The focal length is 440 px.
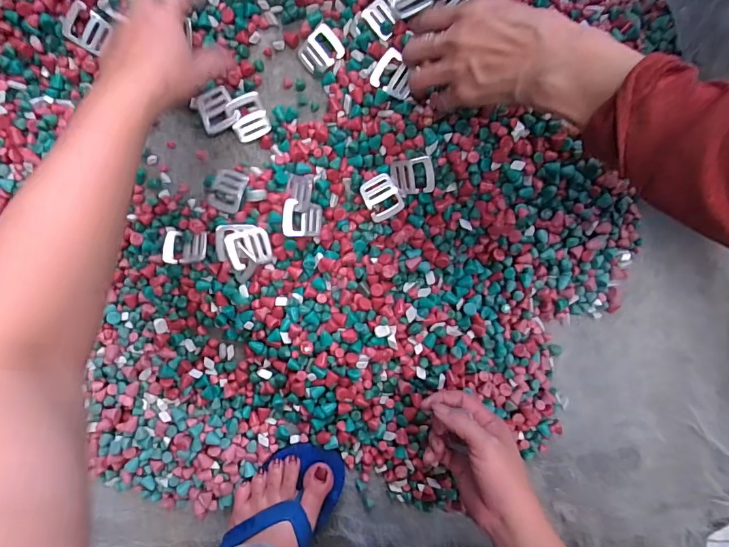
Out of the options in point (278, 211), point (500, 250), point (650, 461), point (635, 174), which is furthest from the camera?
point (650, 461)

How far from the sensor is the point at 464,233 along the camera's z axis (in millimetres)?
478

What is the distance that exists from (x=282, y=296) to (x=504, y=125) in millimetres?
287

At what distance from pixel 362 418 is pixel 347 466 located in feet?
0.211

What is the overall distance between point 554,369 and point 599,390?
0.215 feet

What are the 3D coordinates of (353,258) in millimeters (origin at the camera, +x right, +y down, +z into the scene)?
(-13, -16, 470)

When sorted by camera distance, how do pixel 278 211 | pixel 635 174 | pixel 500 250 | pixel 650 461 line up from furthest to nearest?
1. pixel 650 461
2. pixel 500 250
3. pixel 278 211
4. pixel 635 174

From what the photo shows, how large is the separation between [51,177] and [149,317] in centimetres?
23.0

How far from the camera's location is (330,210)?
0.480 m

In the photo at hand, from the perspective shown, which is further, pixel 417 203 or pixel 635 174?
pixel 417 203

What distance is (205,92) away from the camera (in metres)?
0.456

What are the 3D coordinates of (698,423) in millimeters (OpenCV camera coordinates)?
(394, 178, 555)

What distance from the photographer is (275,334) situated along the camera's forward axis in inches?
18.46

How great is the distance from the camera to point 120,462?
0.467 metres

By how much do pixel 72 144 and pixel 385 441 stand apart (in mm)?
413

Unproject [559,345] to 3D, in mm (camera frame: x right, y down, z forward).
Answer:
(223, 84, 528)

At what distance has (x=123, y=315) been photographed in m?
0.456

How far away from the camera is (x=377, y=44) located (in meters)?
0.452

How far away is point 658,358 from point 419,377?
0.294 metres

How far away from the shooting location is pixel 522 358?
0.510 metres

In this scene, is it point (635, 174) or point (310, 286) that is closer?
point (635, 174)

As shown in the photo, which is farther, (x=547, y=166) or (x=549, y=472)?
(x=549, y=472)

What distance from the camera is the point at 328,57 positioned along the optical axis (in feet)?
1.558
